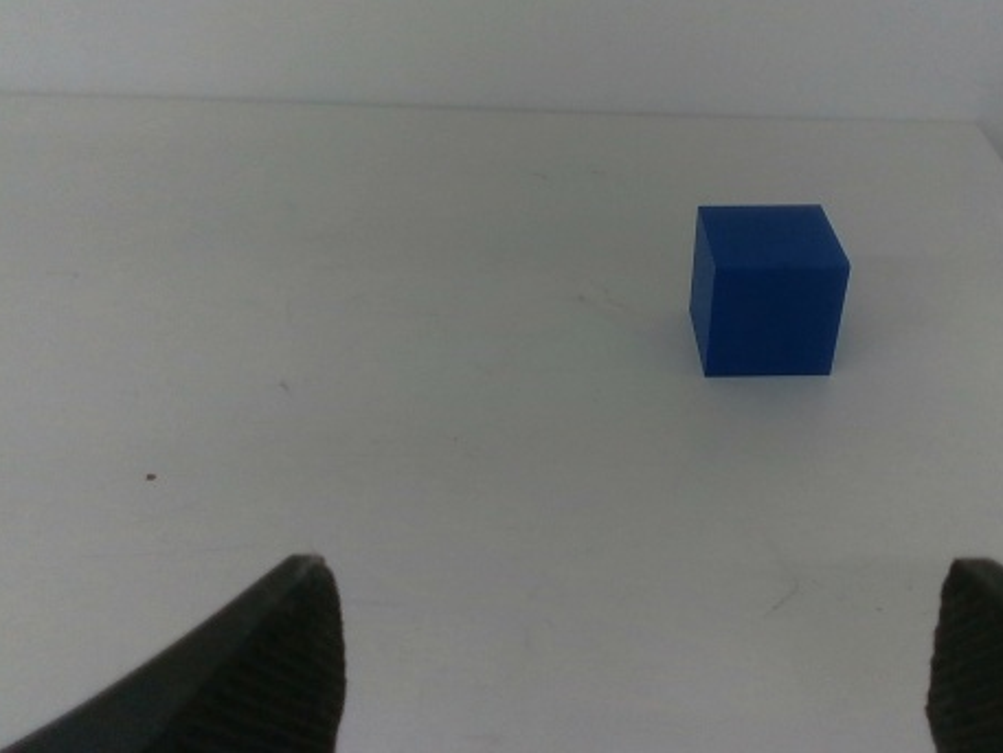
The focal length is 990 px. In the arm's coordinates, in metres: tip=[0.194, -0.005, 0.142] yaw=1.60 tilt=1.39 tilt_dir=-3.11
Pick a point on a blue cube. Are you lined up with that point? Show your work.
Blue cube: pixel (767, 290)
Going straight down, the gripper lands: below the picture
Error right in the picture: about 0.060 m
Error up in the picture: about 0.252 m
Picture right, in the arm's axes = (cos(yaw), sin(yaw)) = (cos(1.60), sin(1.60)) = (-0.029, 1.000)
Picture up, in the arm's axes = (-sin(yaw), cos(yaw)) = (-1.000, -0.029)
Move = error right * picture right + error up * picture up = 0.060 * (-0.029, 1.000) + 0.252 * (-1.000, -0.029) = (-0.254, 0.053) m
Target = tip + move = (0.194, -0.005) + (-0.254, 0.053) = (-0.060, 0.048) m
Length of the move = sqrt((-0.254)^2 + 0.053^2) = 0.259 m
Lined up (within 0.02 m)? 0.259 >= 0.02, so no
